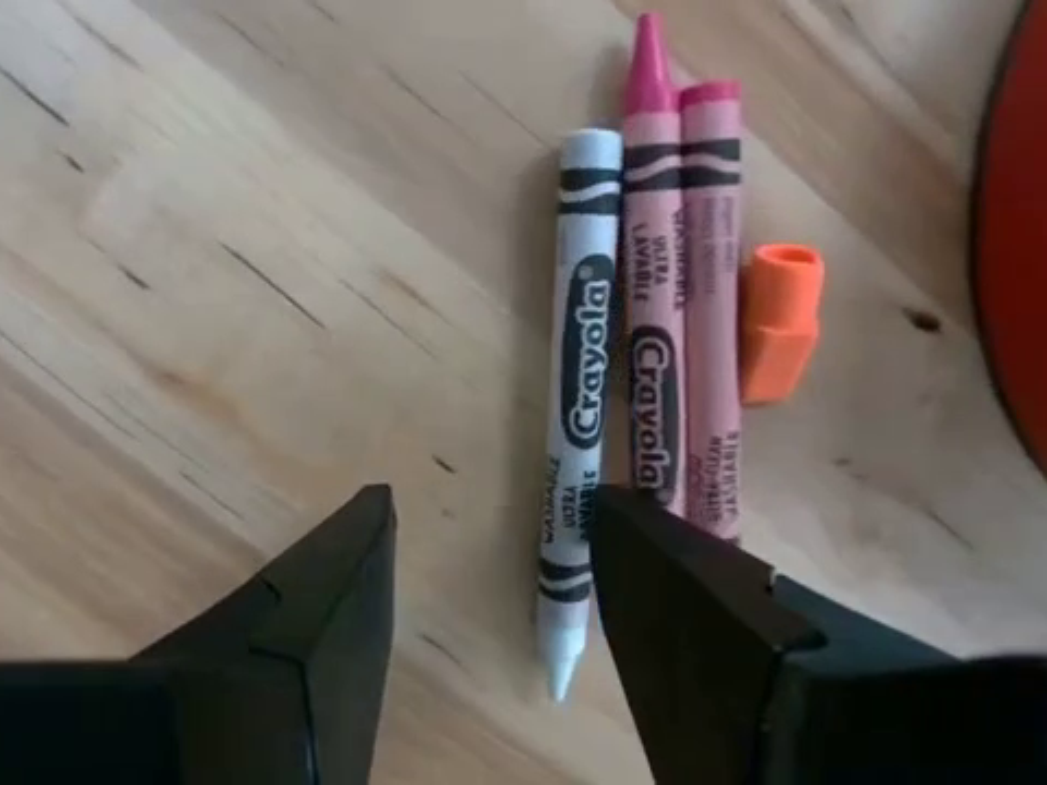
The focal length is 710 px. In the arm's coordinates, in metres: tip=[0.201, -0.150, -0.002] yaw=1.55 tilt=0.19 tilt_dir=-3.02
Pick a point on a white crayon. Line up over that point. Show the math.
White crayon: at (572, 415)
Where the gripper would land: (501, 492)
Offset right in the picture ≈ 0.011 m
Offset up in the picture ≈ 0.014 m
Picture right, in the arm's axes = (cos(yaw), sin(yaw)) = (cos(1.55), sin(1.55)) = (0.021, 1.000)
Picture up, in the arm's axes = (-sin(yaw), cos(yaw)) = (-1.000, 0.021)
Move = offset right × picture right + offset up × picture up = 0.011 × (0.021, 1.000) + 0.014 × (-1.000, 0.021) = (-0.014, 0.011) m
Target = tip + move = (0.201, -0.150) + (-0.014, 0.011) = (0.187, -0.139) m
Length of the move = √((-0.014)² + 0.011²) = 0.018 m
Lined up to begin with (within 0.02 m)? 0.018 < 0.02, so yes
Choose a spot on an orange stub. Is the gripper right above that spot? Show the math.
Orange stub: at (775, 323)
Where the gripper would land: (501, 492)
Offset right in the picture ≈ 0.040 m
Offset up in the picture ≈ 0.029 m
Picture right, in the arm's axes = (cos(yaw), sin(yaw)) = (cos(1.55), sin(1.55)) = (0.021, 1.000)
Picture up, in the arm's axes = (-sin(yaw), cos(yaw)) = (-1.000, 0.021)
Move = offset right × picture right + offset up × picture up = 0.040 × (0.021, 1.000) + 0.029 × (-1.000, 0.021) = (-0.028, 0.041) m
Target = tip + move = (0.201, -0.150) + (-0.028, 0.041) = (0.173, -0.109) m
Length of the move = √((-0.028)² + 0.041²) = 0.050 m
Lined up (within 0.02 m)? 0.050 ≥ 0.02, so no
